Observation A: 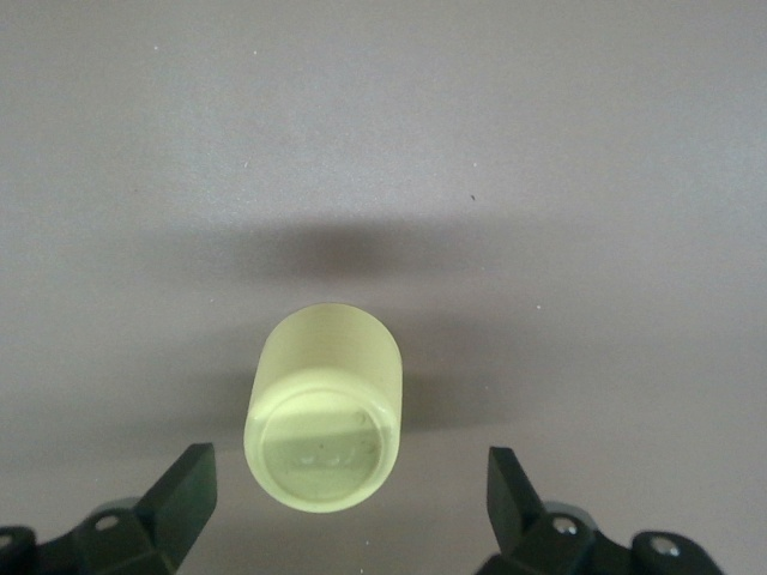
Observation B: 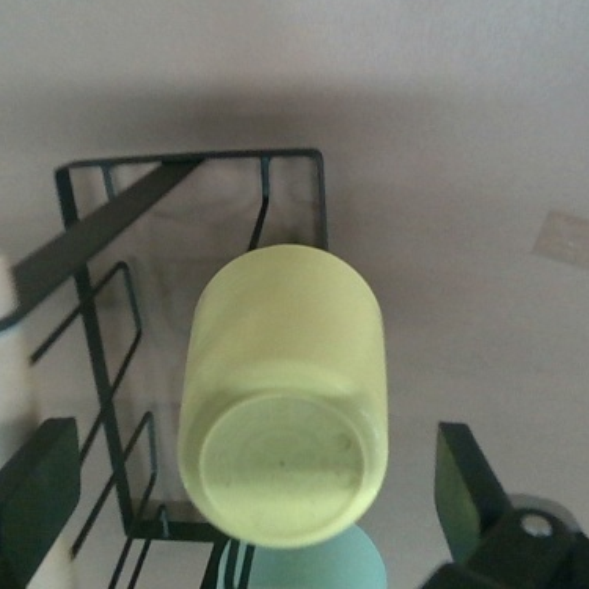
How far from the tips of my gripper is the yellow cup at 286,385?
approximately 21 mm

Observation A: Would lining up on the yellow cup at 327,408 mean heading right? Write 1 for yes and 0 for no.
0

